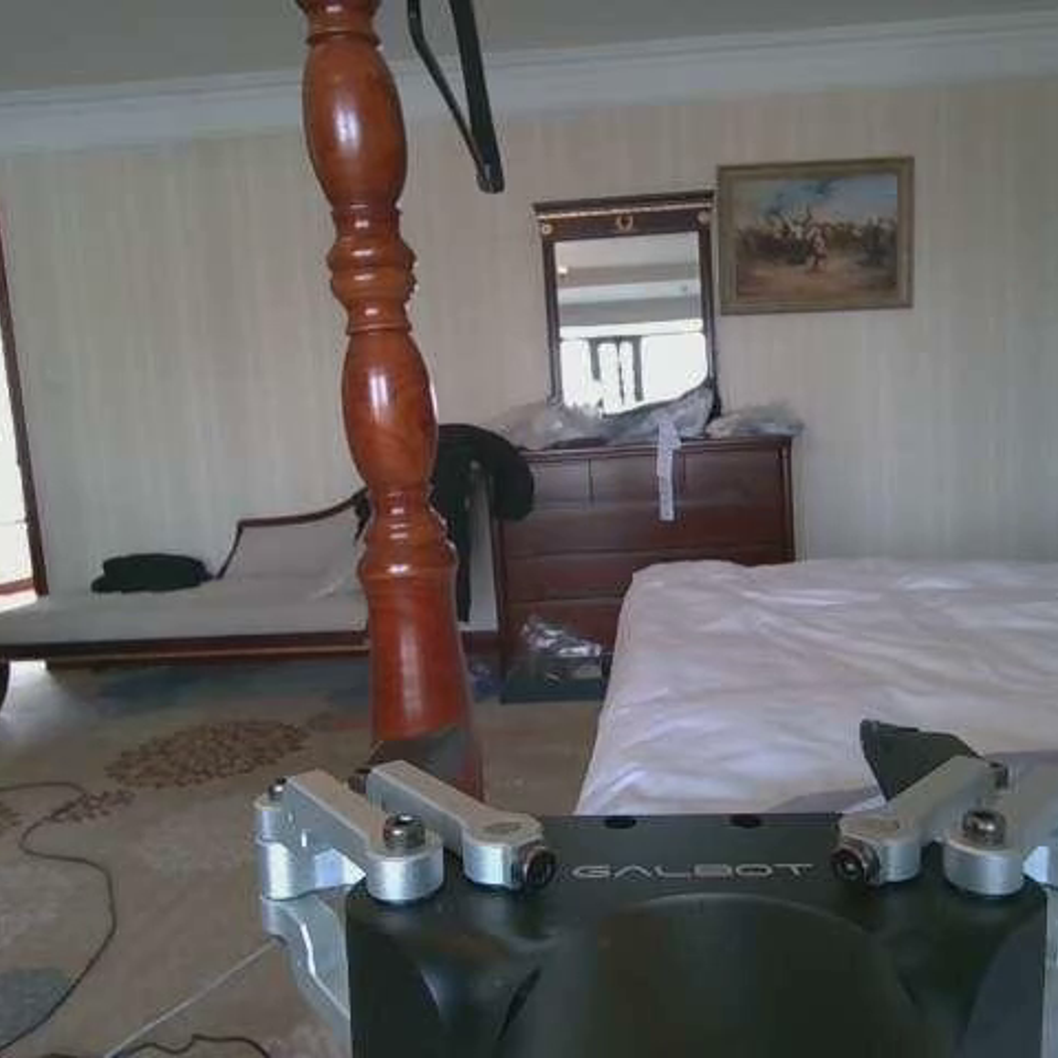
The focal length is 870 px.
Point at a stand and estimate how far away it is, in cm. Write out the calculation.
Location: (400, 486)
Edge pixels: (343, 401), (431, 391)
Apparent size = √((431 − 343)² + (401 − 391)²) = 89 px
Physical size ≈ 7.3 cm
Depth = focal length × physical size / apparent size = 870 × 7.3 / 89 = 71.4 cm
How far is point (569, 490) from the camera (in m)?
3.345
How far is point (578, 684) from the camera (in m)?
3.168
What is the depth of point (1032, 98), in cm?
357.3
